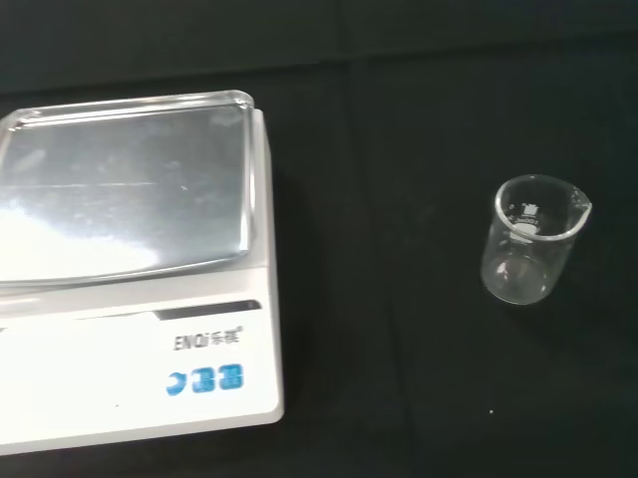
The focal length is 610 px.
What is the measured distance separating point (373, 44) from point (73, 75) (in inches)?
11.66

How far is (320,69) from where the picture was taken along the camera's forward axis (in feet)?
1.935

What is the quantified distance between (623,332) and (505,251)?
0.097m

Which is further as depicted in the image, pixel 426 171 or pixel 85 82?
pixel 85 82

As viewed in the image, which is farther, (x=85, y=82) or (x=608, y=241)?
(x=85, y=82)

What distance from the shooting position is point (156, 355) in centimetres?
36.0

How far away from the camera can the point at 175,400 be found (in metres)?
0.355

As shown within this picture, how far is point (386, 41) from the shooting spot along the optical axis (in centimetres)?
61.3

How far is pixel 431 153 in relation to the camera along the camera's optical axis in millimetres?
510

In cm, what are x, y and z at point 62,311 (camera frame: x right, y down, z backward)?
(-15.4, 4.2, -36.4)

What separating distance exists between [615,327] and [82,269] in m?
0.340

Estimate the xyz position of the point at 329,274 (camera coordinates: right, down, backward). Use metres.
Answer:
(0.005, 0.025, -0.438)

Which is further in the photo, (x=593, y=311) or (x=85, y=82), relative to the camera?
(x=85, y=82)

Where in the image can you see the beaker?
(528, 243)

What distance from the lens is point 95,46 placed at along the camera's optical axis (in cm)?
62.9

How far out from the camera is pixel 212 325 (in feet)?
1.190

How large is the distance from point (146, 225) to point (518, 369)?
25.2 cm

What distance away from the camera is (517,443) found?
1.176ft
